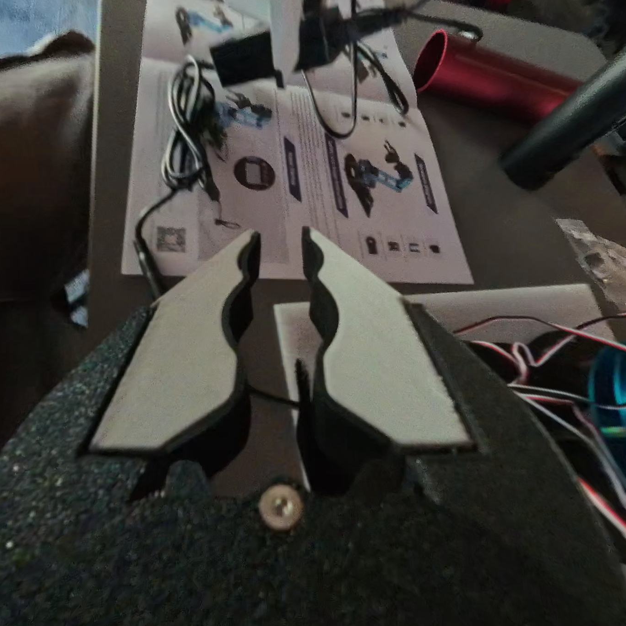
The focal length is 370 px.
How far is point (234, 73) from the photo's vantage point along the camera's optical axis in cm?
27.6

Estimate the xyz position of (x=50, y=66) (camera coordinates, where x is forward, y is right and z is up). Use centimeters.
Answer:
(36.0, -29.6, 27.5)

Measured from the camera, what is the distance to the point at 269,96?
12.77 inches

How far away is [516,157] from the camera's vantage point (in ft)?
1.297

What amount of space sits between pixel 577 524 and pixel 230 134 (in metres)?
0.319

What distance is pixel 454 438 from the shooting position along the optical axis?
69mm

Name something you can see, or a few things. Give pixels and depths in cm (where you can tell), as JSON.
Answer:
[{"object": "unfolded assembly sheet", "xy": [321, 173], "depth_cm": 31.8}, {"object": "brown desk", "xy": [509, 130]}, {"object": "tabletop", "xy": [513, 211], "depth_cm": 39.0}]

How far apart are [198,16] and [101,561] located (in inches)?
17.24

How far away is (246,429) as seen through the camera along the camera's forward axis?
81 millimetres

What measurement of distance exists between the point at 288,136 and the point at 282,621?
33.5cm

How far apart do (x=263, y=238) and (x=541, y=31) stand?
0.632 m

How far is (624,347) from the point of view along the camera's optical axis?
0.250 m

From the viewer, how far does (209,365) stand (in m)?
0.078

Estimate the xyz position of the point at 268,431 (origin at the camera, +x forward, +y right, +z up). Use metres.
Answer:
(0.234, -0.030, -0.070)

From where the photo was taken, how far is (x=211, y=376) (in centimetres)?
7.6
